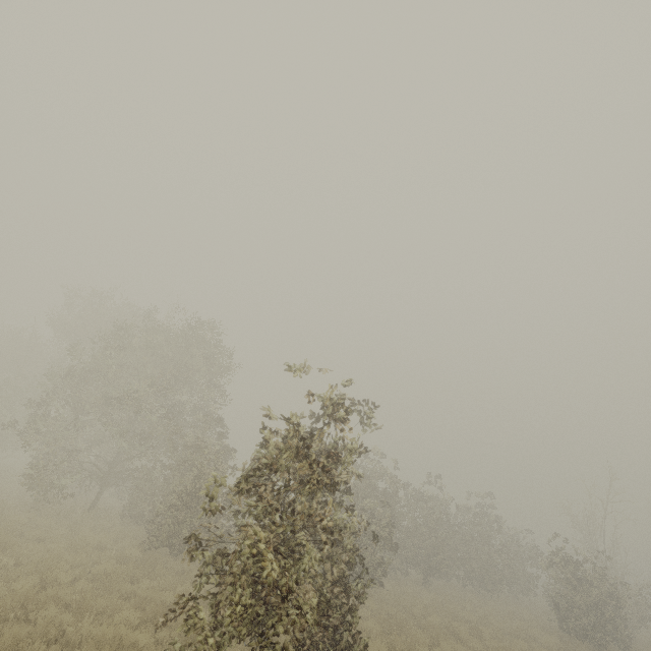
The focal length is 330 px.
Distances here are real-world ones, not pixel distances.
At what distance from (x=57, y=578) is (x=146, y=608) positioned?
2485 mm

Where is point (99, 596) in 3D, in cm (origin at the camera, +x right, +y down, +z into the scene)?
(-604, 723, 868)

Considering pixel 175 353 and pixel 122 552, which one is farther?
pixel 175 353

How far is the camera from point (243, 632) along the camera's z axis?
17.1ft

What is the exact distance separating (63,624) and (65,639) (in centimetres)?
35

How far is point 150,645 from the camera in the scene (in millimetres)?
6957

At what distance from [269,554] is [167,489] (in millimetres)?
15360

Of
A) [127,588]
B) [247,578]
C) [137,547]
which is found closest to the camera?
[247,578]

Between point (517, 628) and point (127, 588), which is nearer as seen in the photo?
point (127, 588)

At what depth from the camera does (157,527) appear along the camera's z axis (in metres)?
13.6

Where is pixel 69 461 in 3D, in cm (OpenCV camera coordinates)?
(-1384, 735, 1761)

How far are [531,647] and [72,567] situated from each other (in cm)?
1887

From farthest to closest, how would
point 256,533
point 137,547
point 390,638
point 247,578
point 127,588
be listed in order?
point 137,547
point 390,638
point 127,588
point 247,578
point 256,533

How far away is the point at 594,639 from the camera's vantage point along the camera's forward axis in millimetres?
16297

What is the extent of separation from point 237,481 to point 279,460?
76 cm

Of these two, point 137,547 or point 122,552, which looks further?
point 137,547

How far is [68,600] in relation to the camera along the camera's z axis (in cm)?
776

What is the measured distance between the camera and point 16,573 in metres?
8.63

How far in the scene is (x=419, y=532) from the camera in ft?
75.4

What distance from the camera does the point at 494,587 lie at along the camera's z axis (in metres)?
23.2

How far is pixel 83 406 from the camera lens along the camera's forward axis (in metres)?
18.1

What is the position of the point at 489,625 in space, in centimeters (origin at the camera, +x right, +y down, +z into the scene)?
(802, 1462, 1589)
